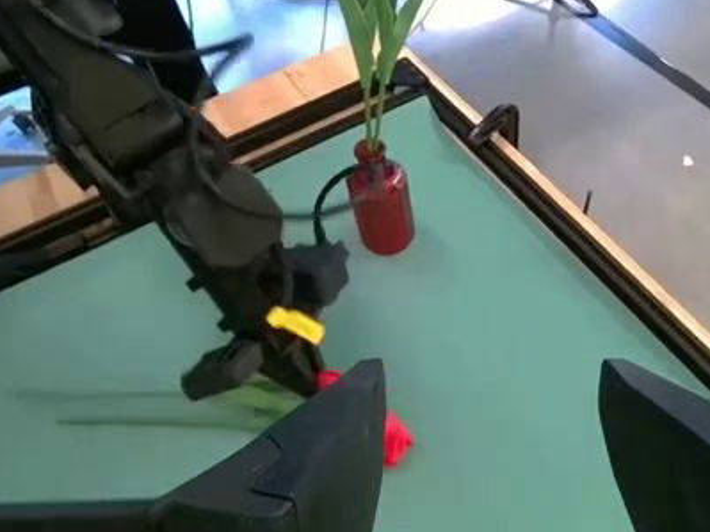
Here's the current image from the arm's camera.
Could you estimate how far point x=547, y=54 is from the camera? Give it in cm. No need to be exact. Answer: 218cm
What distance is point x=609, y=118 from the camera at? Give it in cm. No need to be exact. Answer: 191cm
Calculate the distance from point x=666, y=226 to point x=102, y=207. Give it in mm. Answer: 1504mm
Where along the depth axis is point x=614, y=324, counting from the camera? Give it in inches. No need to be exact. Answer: 21in
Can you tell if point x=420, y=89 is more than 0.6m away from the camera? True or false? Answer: true
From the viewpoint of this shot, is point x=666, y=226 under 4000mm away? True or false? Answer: true
